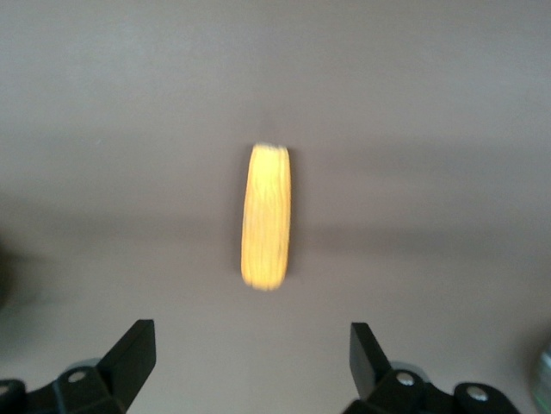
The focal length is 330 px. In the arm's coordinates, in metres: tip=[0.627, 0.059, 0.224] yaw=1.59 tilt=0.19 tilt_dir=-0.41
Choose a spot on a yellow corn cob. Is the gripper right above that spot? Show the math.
Yellow corn cob: pixel (267, 211)
Spot straight below the gripper: (279, 217)
Offset right in the image: about -0.012 m
Offset up in the image: about 0.006 m
Image right, in the arm's axes = (cos(yaw), sin(yaw)) = (cos(1.59), sin(1.59)) = (-0.019, 1.000)
Image up, in the arm's axes = (-sin(yaw), cos(yaw)) = (-1.000, -0.019)
Move = offset right * image right + offset up * image up = -0.012 * (-0.019, 1.000) + 0.006 * (-1.000, -0.019) = (-0.006, -0.012) m
New position = tip + move = (0.627, 0.059) + (-0.006, -0.012) = (0.621, 0.047) m
Distance to move = sqrt((-0.006)^2 + (-0.012)^2) = 0.013 m
Lined up (within 0.02 m)? 0.013 < 0.02, so yes
